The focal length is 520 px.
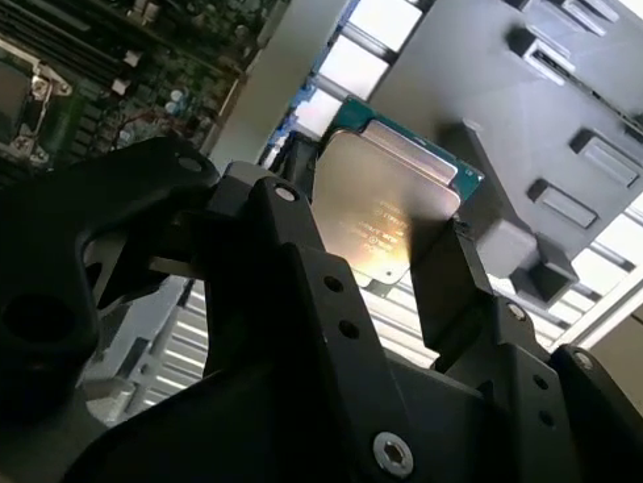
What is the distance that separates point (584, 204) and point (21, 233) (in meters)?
0.400

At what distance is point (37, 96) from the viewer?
34.7 cm

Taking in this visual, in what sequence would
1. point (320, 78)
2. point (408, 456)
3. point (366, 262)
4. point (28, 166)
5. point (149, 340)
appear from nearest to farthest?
point (408, 456), point (366, 262), point (149, 340), point (320, 78), point (28, 166)

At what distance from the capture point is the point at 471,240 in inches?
5.71

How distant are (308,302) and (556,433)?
4.5cm

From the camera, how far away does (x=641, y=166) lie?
0.367 m

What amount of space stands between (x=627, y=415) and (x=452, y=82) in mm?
287

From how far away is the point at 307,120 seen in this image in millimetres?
370

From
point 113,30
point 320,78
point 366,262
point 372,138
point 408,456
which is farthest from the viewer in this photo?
point 320,78

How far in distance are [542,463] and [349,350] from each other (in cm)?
3.2

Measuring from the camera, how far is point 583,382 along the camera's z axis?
0.339 ft

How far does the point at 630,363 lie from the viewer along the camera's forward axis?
160.2 centimetres

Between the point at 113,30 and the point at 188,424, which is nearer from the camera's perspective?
the point at 188,424

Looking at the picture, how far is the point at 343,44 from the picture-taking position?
1.113ft

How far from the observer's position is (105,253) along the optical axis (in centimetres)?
8.6

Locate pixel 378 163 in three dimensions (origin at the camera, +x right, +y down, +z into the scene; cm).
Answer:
(1.5, -2.1, 13.6)

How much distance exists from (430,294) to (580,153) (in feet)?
0.900

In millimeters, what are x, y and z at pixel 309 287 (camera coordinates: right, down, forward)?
(-2, 7, 83)

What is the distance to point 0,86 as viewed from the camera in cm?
34.5

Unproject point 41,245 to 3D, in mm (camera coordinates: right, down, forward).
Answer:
(-38, 0, 73)

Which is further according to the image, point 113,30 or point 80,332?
point 113,30

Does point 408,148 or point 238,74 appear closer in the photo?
point 408,148

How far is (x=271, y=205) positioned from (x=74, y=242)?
0.038 meters
